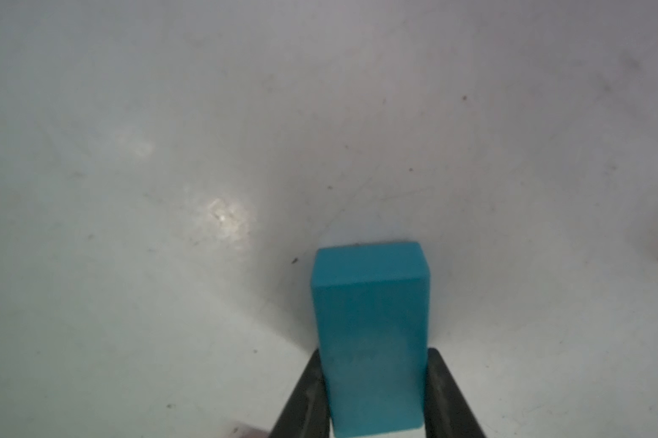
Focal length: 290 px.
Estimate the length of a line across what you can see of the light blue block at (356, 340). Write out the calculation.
Real span: about 2.9 cm
Opposite edges: (319, 345), (426, 331)
Span in pixels = sqrt((426 - 319)^2 + (345 - 331)^2) = 108 px
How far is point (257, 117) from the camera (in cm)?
6.3
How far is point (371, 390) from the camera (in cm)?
8.2
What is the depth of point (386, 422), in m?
0.088
